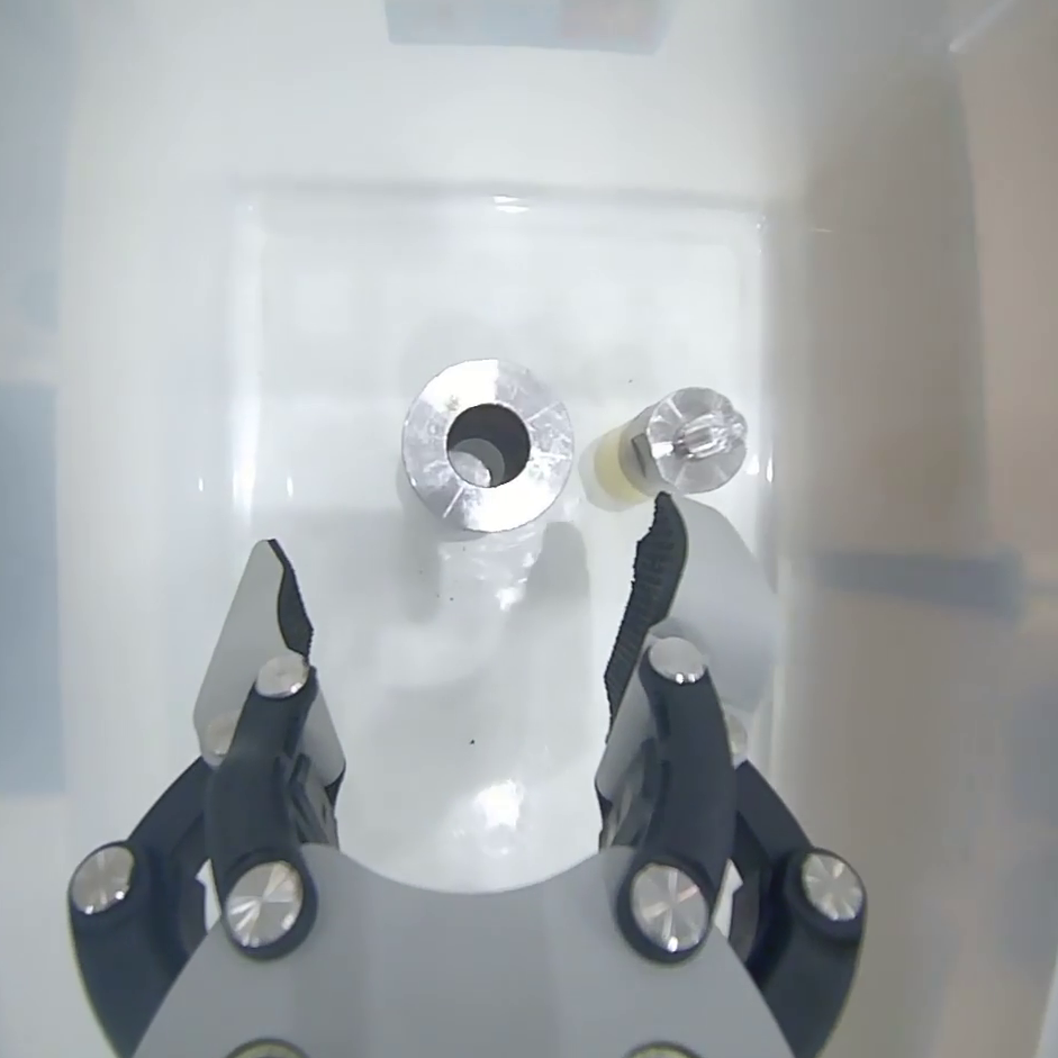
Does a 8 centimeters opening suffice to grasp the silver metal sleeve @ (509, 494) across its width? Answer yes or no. Yes.
